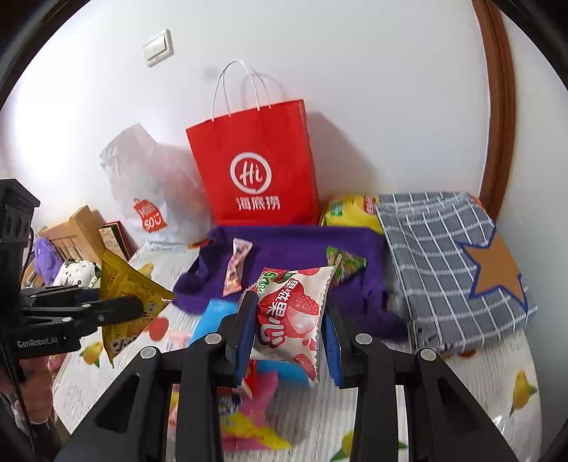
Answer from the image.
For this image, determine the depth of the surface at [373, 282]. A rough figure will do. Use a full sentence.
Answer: As far as I can tell, the surface at [373, 282] is 12 in from the camera.
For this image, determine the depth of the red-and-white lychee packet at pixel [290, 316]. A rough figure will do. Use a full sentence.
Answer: As far as I can tell, the red-and-white lychee packet at pixel [290, 316] is 4 in from the camera.
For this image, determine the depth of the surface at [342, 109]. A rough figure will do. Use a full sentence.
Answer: As far as I can tell, the surface at [342, 109] is 15 in from the camera.
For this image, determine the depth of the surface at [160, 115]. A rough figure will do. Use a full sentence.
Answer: As far as I can tell, the surface at [160, 115] is 17 in from the camera.
